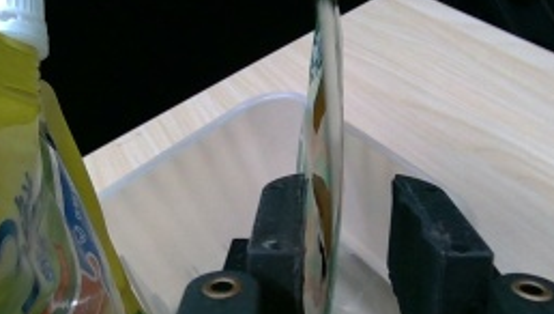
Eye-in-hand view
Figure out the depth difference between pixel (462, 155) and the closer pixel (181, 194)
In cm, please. 6.5
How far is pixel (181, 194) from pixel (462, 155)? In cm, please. 18.4
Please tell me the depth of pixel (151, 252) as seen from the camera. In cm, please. 24.3
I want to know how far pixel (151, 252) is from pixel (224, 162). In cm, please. 6.0
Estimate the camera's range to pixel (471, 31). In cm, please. 39.2
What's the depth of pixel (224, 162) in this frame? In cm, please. 24.3
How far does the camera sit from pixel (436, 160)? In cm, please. 30.5
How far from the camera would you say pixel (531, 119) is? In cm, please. 31.0
